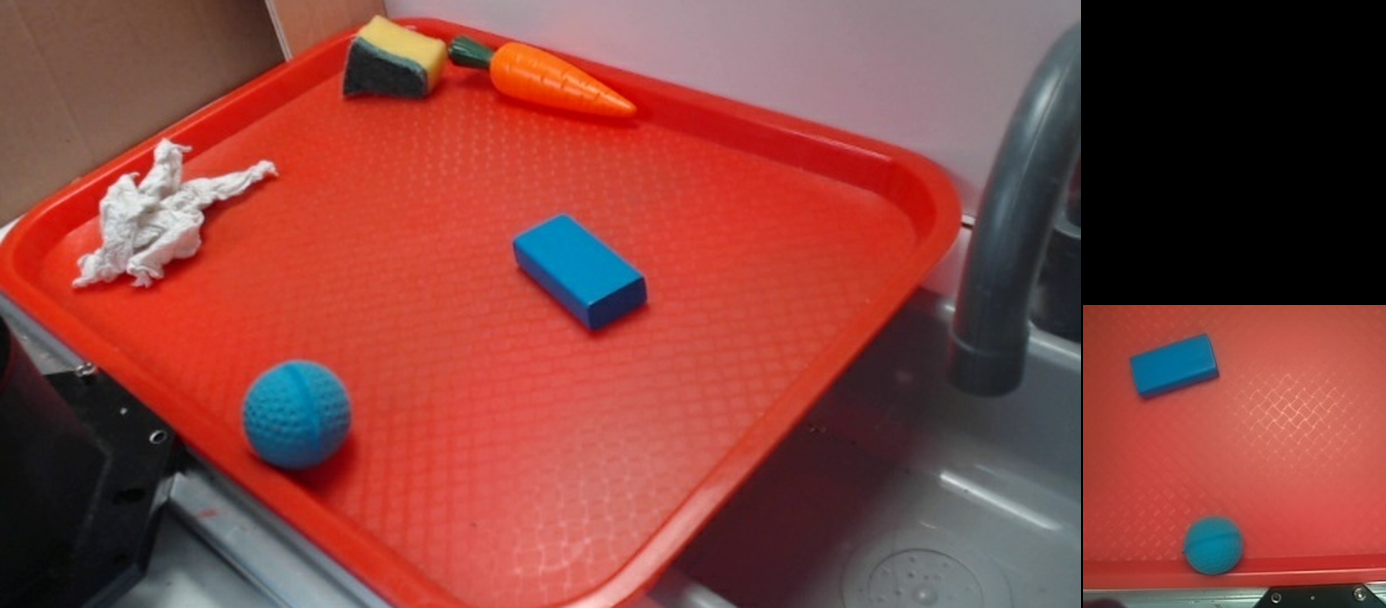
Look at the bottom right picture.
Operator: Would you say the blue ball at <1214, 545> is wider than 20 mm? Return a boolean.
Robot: true
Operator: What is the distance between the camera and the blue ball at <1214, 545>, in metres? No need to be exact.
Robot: Somewhere near 0.27 m.
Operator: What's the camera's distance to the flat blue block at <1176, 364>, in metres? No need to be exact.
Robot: I'd say 0.29 m.
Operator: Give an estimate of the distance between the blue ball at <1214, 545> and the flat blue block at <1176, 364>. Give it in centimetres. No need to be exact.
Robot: Approximately 14 cm.
